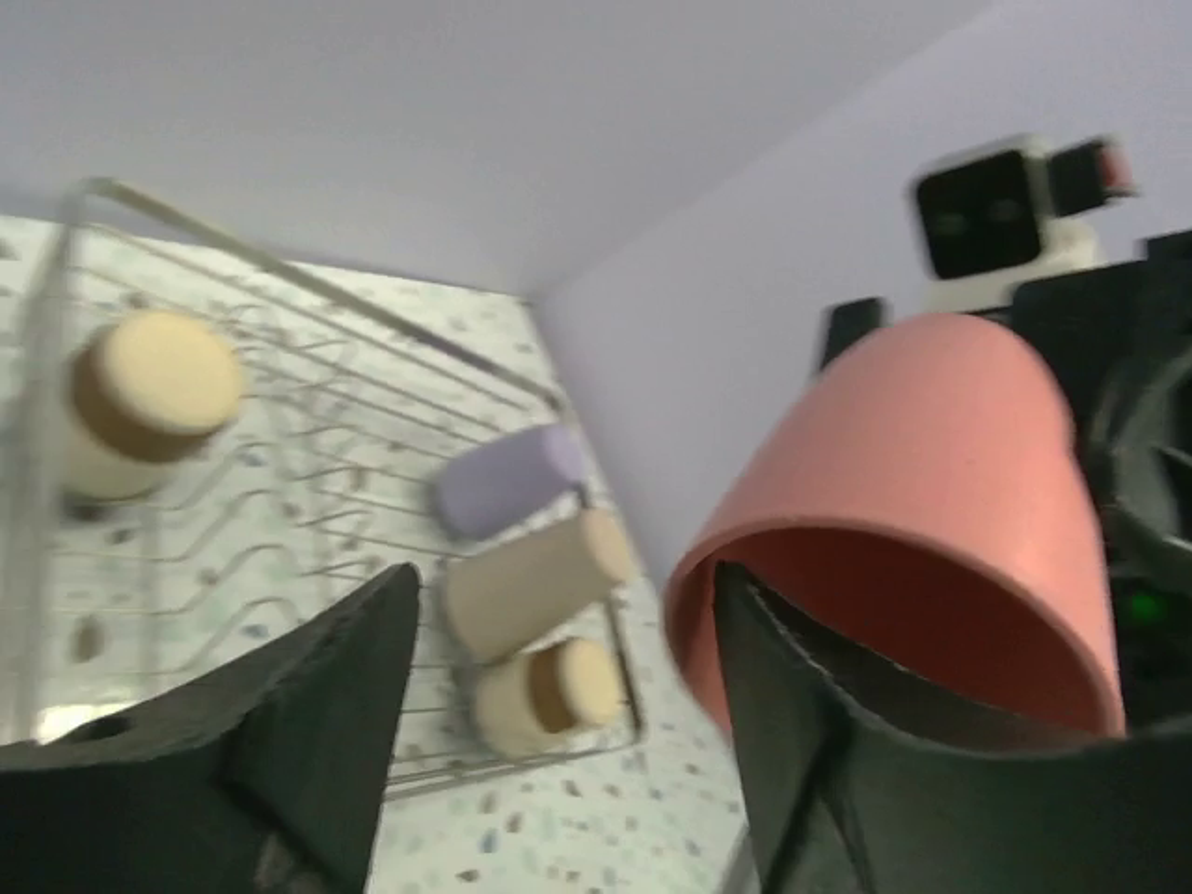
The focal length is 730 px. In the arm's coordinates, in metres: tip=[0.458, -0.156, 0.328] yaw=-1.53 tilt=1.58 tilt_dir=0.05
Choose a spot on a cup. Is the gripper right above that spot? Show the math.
Cup: pixel (913, 503)
Going straight down, the gripper lands at: (567, 572)
Error right in the image: about 0.002 m
Error up in the image: about -0.013 m (measured in the arm's xy plane; from this camera angle, the point appears above the landing spot)
Image right, in the arm's axes = (cos(yaw), sin(yaw)) = (cos(-1.53), sin(-1.53)) = (0.041, -0.999)
Image up, in the arm's axes = (-sin(yaw), cos(yaw)) = (0.999, 0.041)
Move = error right * image right + error up * image up = 0.002 * (0.041, -0.999) + (-0.013) * (0.999, 0.041) = (-0.013, -0.003) m
Target = tip + move = (0.458, -0.156) + (-0.013, -0.003) = (0.445, -0.159) m
Length of the move = sqrt((-0.013)^2 + (-0.003)^2) = 0.013 m
Lined up (within 0.02 m)? 0.013 < 0.02, so yes
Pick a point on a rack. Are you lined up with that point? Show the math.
Rack: pixel (135, 596)
Going straight down, the gripper lands at: (567, 572)
Error right in the image: about 0.018 m (measured in the arm's xy plane; from this camera angle, the point appears left of the landing spot)
Error up in the image: about 0.124 m (measured in the arm's xy plane; from this camera angle, the point appears below the landing spot)
Image right, in the arm's axes = (cos(yaw), sin(yaw)) = (cos(-1.53), sin(-1.53)) = (0.041, -0.999)
Image up, in the arm's axes = (-sin(yaw), cos(yaw)) = (0.999, 0.041)
Move = error right * image right + error up * image up = 0.018 * (0.041, -0.999) + 0.124 * (0.999, 0.041) = (0.125, -0.013) m
Target = tip + move = (0.458, -0.156) + (0.125, -0.013) = (0.583, -0.169) m
Length of the move = sqrt(0.125^2 + (-0.013)^2) = 0.126 m
Lined up (within 0.02 m)? 0.126 >= 0.02, so no
